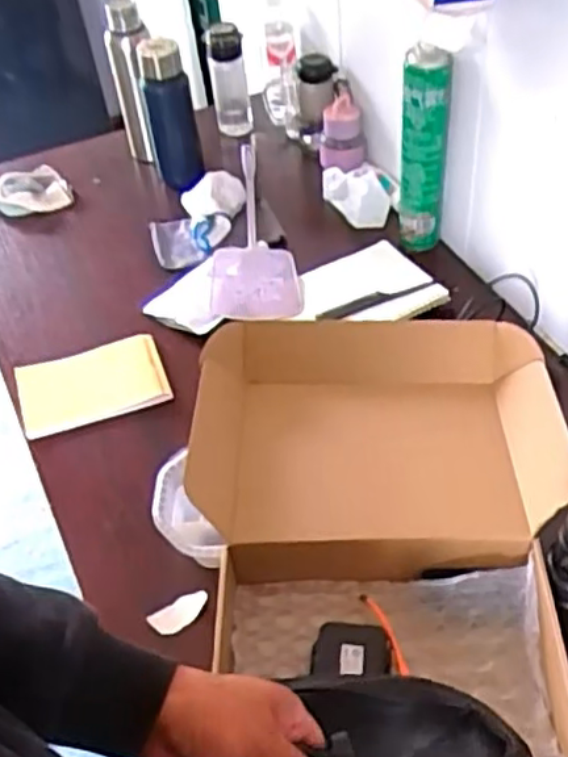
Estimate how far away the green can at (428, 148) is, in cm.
116.9
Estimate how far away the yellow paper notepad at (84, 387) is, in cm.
109.6
